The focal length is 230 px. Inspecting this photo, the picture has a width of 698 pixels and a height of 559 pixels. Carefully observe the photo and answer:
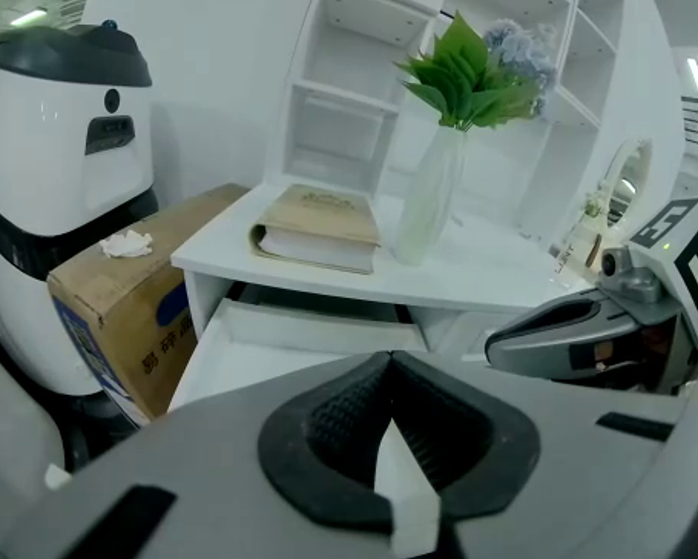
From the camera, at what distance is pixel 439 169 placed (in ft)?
0.861

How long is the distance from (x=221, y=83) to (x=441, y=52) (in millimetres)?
765

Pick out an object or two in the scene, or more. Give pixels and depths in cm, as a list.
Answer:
- open drawer (302,337): 40.4 cm

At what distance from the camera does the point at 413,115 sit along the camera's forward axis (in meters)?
0.644

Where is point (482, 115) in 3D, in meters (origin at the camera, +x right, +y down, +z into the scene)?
(0.168, -0.208, 0.220)

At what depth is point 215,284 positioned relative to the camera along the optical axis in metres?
0.347

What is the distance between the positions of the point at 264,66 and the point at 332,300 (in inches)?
29.63

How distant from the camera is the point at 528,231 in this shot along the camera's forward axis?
79.0 centimetres

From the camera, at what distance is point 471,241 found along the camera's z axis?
0.532 m

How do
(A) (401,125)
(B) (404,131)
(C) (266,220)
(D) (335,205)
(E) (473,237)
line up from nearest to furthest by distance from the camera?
(C) (266,220)
(D) (335,205)
(A) (401,125)
(E) (473,237)
(B) (404,131)

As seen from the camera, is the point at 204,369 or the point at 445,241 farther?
the point at 445,241

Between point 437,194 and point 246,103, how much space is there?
73.5cm

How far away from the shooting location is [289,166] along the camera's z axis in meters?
0.670

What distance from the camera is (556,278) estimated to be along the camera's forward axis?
16.94 inches

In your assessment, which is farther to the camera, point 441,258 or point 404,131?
point 404,131

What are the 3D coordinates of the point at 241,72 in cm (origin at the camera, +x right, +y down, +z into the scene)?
(-37.7, -64.5, 55.1)

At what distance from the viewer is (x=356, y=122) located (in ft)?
2.120

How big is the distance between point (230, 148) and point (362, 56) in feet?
1.769
